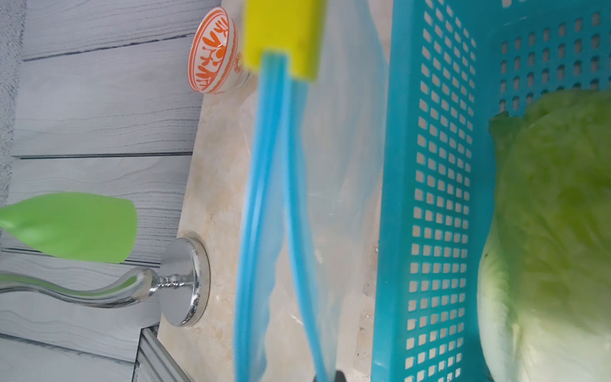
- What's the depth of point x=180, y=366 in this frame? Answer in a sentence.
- The estimated depth of point x=180, y=366 from the camera is 47.8 cm.
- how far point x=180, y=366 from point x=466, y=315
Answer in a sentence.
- Point x=180, y=366 and point x=466, y=315 are 49.5 cm apart.
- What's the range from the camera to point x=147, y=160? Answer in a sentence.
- The depth of point x=147, y=160 is 53.5 cm.
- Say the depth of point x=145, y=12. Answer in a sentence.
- Point x=145, y=12 lies at roughly 51.1 cm from the camera.
